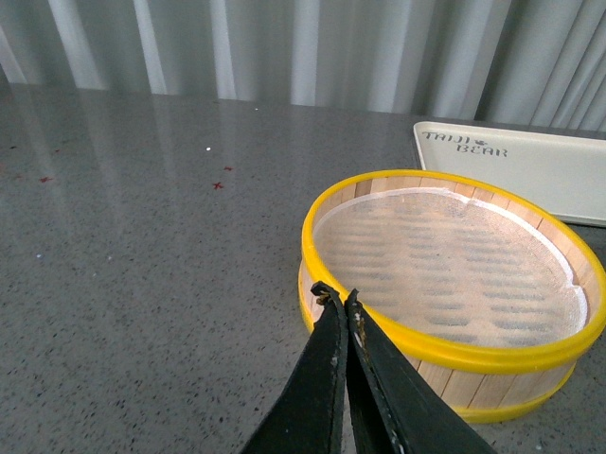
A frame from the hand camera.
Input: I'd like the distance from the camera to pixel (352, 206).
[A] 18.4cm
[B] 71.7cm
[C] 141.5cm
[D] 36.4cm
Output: [D]
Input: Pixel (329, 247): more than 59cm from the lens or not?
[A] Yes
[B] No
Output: [B]
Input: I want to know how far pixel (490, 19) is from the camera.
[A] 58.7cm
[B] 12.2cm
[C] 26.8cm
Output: [A]
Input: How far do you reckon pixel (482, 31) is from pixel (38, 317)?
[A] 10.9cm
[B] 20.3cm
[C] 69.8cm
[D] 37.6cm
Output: [C]
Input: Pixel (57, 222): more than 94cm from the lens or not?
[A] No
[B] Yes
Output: [A]
